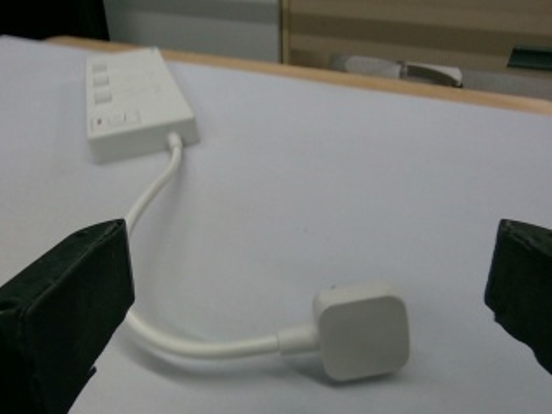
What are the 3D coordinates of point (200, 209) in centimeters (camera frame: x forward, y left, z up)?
(25.2, 5.0, -0.2)

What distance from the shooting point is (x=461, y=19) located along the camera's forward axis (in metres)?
1.235

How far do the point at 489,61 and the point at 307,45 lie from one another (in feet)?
2.132

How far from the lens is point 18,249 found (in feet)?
0.744

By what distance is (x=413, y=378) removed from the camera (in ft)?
0.528

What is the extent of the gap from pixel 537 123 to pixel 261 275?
0.299m

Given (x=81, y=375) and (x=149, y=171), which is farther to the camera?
(x=149, y=171)

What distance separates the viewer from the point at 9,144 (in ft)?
1.086

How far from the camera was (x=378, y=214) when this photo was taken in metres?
0.244

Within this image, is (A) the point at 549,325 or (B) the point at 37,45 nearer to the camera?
(A) the point at 549,325

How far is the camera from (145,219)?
24.5cm

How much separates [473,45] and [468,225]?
129.0cm

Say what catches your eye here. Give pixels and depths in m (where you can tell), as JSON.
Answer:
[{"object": "cord", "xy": [168, 337]}, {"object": "plug", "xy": [363, 330], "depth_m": 0.150}]

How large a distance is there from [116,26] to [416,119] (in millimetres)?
1805

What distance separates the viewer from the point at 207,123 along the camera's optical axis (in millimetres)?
352

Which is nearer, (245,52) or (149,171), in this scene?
(149,171)

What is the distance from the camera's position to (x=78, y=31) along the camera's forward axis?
4.444ft

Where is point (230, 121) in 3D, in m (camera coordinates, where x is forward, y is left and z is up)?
(0.353, 0.043, 0.080)
